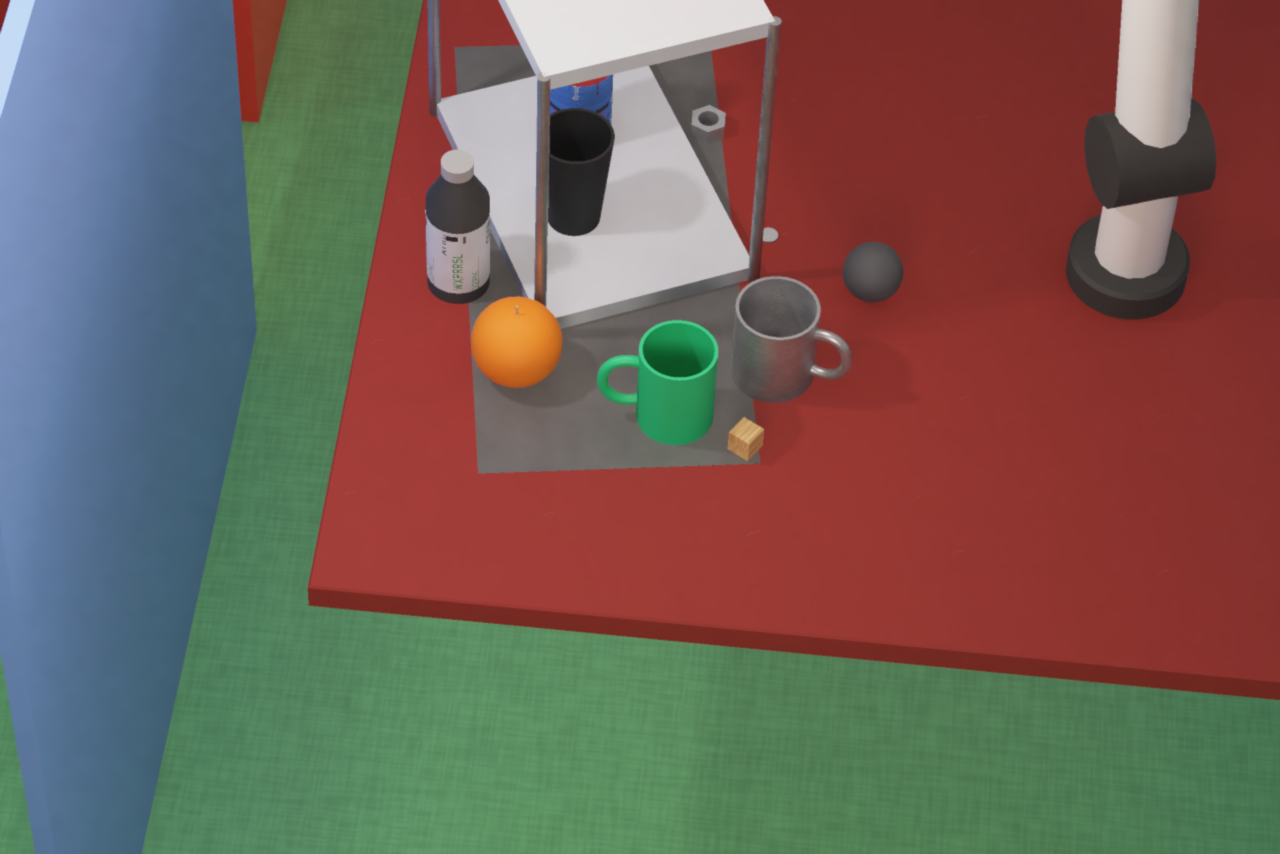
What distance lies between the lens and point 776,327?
11.090 feet

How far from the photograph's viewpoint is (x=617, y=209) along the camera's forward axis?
3475 mm

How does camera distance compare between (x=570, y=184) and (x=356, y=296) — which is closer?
(x=570, y=184)

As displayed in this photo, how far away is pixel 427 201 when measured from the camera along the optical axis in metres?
3.341

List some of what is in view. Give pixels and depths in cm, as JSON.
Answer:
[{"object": "block", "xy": [745, 438], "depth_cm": 328.6}, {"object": "nut", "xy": [710, 118], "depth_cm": 357.0}]

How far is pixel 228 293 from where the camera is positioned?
430.6cm

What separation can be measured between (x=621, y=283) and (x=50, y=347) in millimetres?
531

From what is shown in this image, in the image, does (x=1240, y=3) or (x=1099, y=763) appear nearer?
(x=1240, y=3)

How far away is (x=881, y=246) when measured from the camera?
3404mm

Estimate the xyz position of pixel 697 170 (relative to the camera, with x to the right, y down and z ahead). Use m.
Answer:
(0.055, -0.246, 3.511)

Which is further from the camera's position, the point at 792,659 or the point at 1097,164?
the point at 792,659

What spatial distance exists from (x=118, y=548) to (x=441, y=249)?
0.589 meters

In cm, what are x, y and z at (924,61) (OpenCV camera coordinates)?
(28.3, -36.4, 364.1)

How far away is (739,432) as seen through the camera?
10.795 feet

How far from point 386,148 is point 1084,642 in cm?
182.6

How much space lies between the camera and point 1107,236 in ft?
11.134

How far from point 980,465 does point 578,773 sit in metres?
0.990

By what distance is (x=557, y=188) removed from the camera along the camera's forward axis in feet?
11.145
